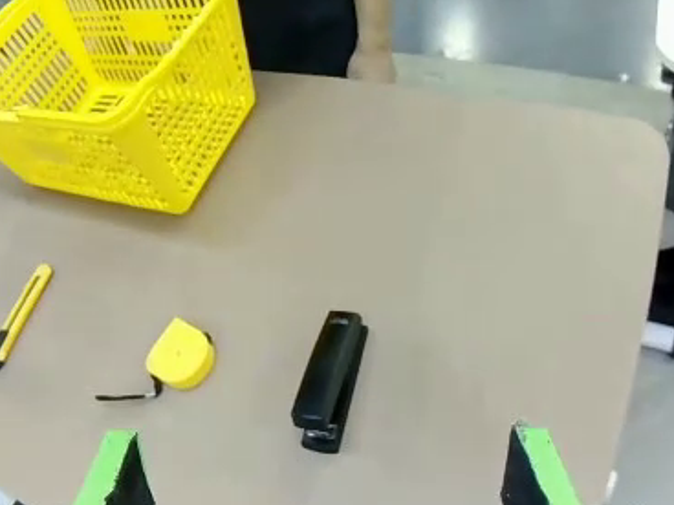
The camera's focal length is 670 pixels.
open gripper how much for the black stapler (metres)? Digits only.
0.043

